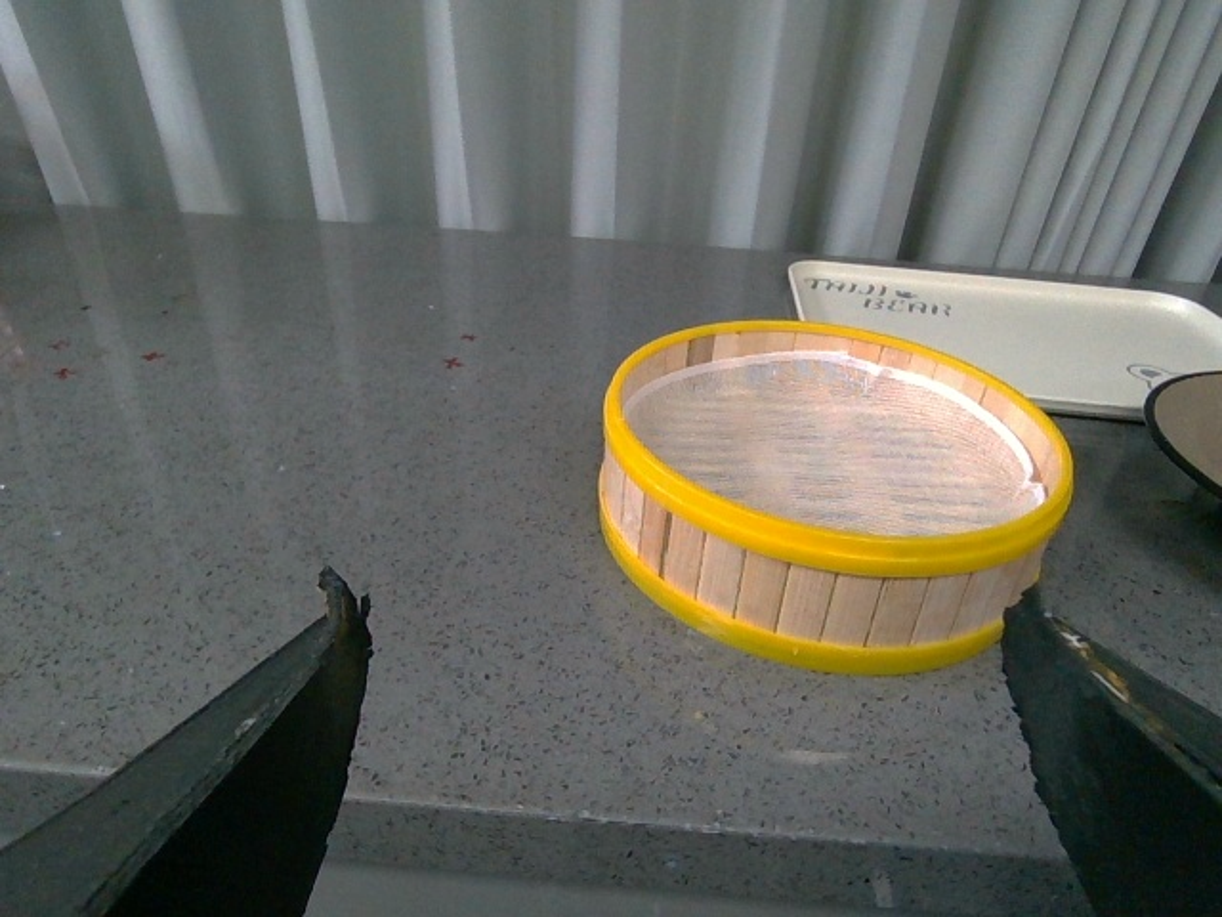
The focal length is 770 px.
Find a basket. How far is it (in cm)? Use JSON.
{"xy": [898, 583], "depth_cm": 28.6}
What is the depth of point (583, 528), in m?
0.385
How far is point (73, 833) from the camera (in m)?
0.061
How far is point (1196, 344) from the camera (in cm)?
64.7
